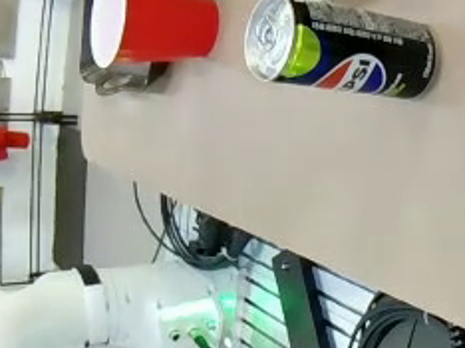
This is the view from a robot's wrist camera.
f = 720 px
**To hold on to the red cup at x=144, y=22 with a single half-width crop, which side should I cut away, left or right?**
right

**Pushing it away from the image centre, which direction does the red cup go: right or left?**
left

